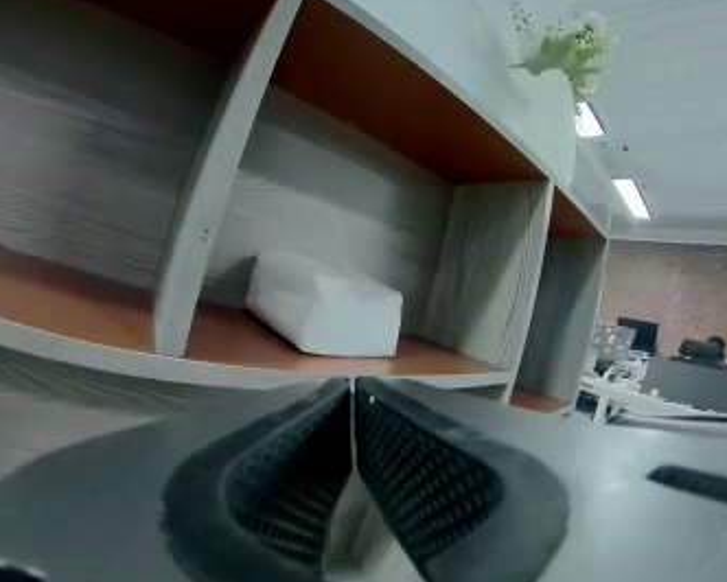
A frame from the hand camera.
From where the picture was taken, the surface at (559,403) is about 0.475m away.
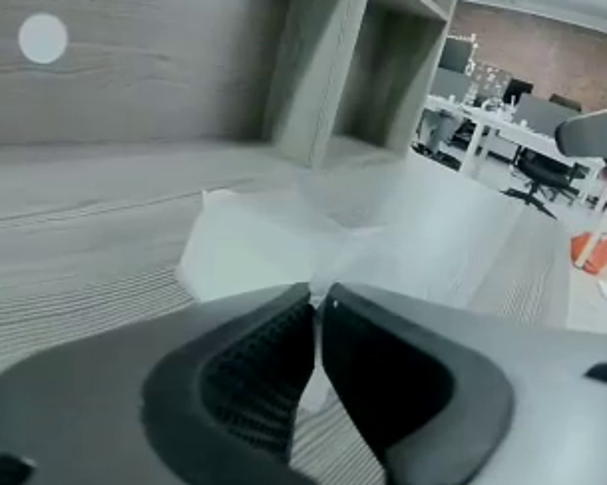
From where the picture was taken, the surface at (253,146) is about 0.405m away.
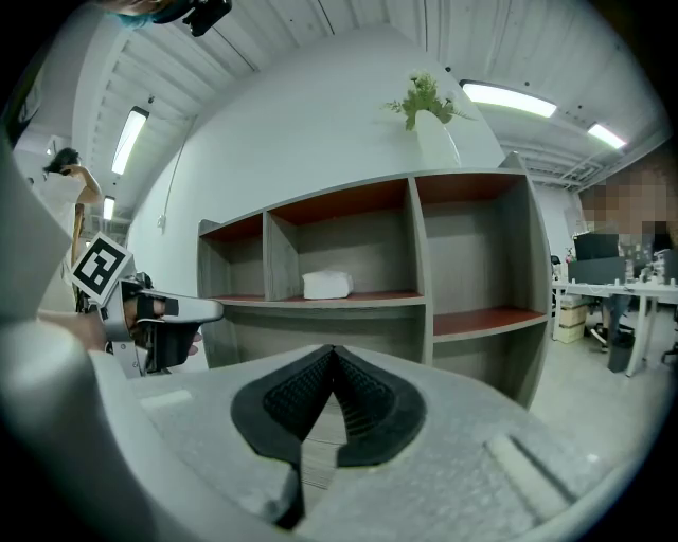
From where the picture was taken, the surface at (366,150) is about 0.394m away.
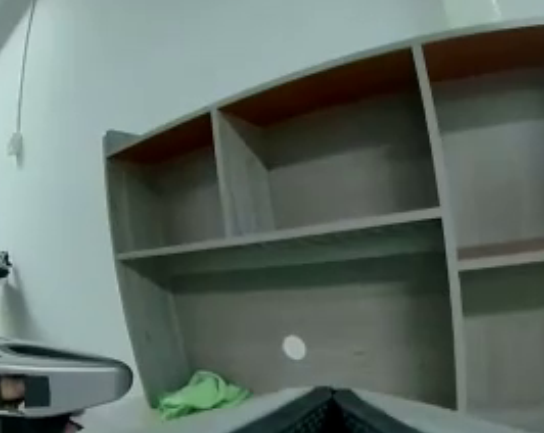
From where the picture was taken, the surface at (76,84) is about 0.984m away.
